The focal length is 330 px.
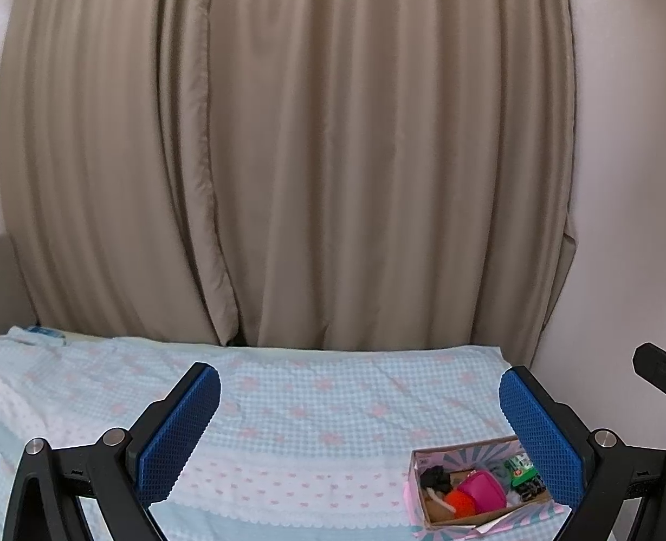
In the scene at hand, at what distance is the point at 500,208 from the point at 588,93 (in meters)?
0.43

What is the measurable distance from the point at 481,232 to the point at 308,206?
47.7 centimetres

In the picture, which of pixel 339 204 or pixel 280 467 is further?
pixel 339 204

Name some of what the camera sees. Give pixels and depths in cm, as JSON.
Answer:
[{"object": "bed", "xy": [306, 428], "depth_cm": 76.9}]

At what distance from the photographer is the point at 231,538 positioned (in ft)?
1.61

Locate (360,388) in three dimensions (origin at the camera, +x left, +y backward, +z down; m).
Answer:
(-0.071, -0.876, 0.325)

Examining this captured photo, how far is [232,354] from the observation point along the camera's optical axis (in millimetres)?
993

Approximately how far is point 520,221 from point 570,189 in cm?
18.3

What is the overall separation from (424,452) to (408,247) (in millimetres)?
528

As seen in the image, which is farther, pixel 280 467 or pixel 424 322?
pixel 424 322

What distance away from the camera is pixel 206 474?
62.9cm

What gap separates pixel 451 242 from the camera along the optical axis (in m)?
0.88

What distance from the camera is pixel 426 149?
0.77 m

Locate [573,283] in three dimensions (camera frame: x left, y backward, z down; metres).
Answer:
(-0.677, -0.768, 0.035)

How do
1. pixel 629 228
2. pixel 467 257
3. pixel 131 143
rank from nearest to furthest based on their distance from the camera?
1. pixel 629 228
2. pixel 131 143
3. pixel 467 257

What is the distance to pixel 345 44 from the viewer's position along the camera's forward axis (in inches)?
26.94

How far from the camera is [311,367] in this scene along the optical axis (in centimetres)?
94.8

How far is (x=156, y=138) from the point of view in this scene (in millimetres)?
710
